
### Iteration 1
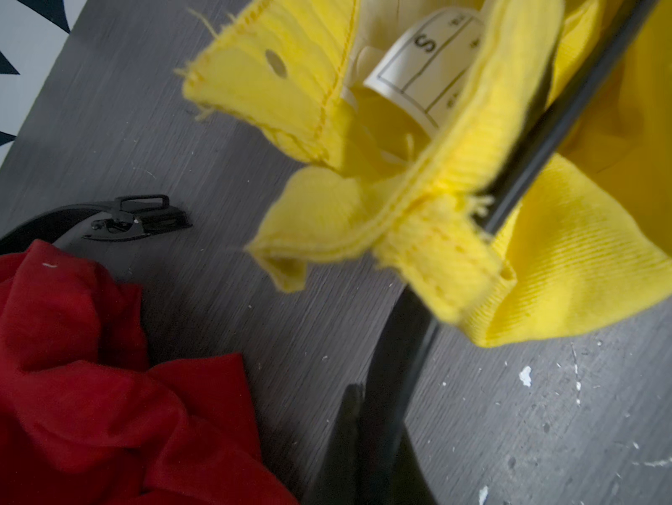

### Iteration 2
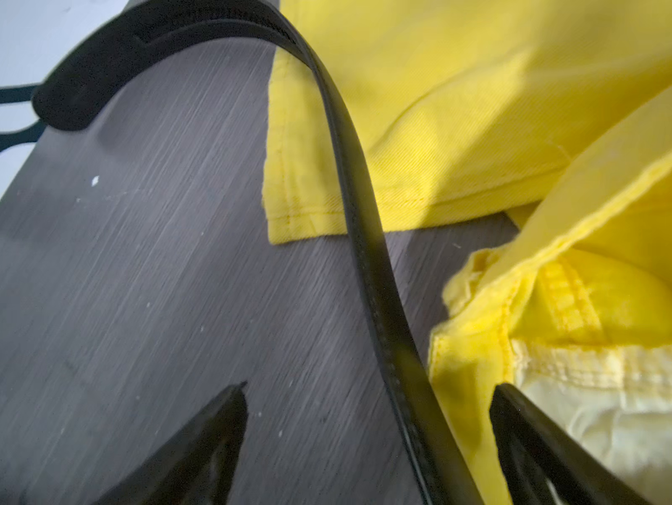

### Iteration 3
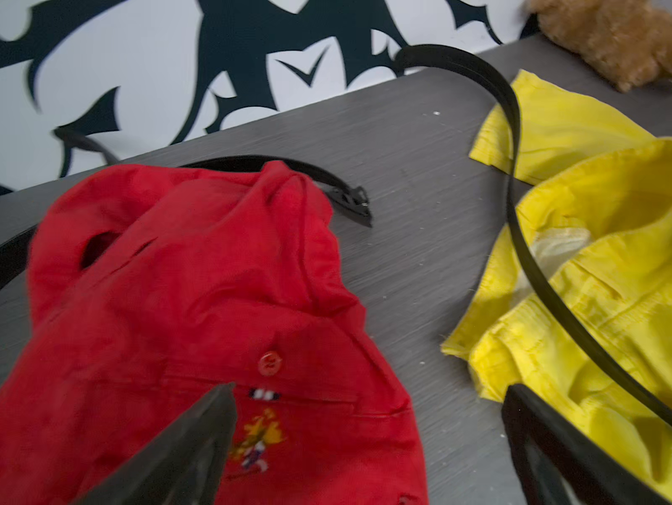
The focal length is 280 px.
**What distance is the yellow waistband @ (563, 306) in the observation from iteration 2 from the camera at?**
0.093 m.

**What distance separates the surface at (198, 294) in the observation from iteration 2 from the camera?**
0.175 m.

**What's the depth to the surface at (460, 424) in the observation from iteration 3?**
0.239 m.

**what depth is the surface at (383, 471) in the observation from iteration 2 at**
0.119 m.

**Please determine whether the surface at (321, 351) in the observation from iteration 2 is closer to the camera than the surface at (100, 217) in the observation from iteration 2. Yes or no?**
Yes.

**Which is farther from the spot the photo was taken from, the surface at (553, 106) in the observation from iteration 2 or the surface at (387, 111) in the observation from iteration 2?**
The surface at (387, 111) in the observation from iteration 2.

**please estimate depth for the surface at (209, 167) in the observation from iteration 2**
0.195 m.

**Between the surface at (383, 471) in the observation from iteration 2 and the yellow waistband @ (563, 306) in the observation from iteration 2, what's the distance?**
0.095 m.

